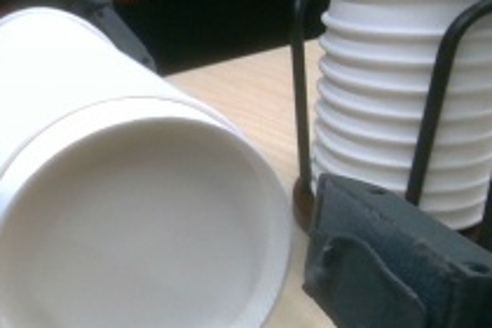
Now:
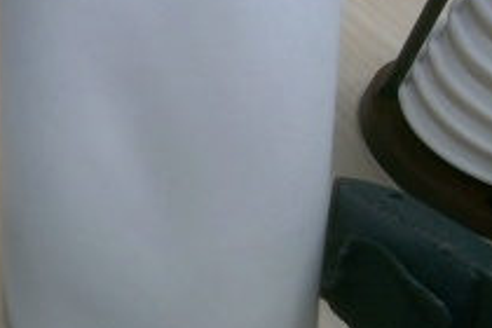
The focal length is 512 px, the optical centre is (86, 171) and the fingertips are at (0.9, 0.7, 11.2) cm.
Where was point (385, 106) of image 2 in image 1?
[306, 199]
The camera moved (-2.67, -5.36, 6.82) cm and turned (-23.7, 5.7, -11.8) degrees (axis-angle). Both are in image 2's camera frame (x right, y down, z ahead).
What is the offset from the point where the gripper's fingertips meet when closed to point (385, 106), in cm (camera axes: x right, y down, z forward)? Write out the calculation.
In image 1: (306, 199)
Lens distortion: small
Corrected for the turn = (306, 199) rotated by (23.7, -5.7, 11.8) degrees = (268, 25)
Shift in x = 268 - 385 = -117 px
Pixels from centre = 268 - 86 = 182 px
Depth = (focal length * move right - pixels from centre * move ahead) / shift = (512 * (-2.67) - 182 * 6.82) / (-117) = (-1367.04 - 1241.24) / (-117) = -2608.28 / (-117) = 22.3 cm
Right of the camera ~ 13.2 cm
Down from the camera ~ -2.8 cm
Offset = (right, down, depth) - fingertips = (13.2, -2.8, 22.3) - (0.9, 0.7, 11.2) = (12.3, -3.5, 11.1) cm
Is that point where the fingertips would close? no
